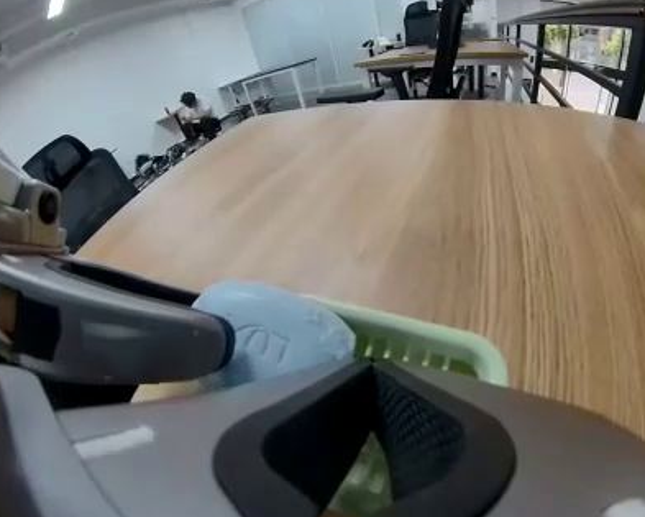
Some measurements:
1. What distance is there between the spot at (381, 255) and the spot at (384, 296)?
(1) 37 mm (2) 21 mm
(1) 37 mm
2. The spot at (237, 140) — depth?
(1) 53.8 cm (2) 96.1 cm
(1) 53.8 cm
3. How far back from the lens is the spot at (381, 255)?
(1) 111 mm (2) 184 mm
(2) 184 mm
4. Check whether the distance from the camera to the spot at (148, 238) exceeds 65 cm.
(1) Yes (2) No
(2) No
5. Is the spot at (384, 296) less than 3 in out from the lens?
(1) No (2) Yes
(1) No
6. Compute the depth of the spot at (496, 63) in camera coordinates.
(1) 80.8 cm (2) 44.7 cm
(1) 80.8 cm
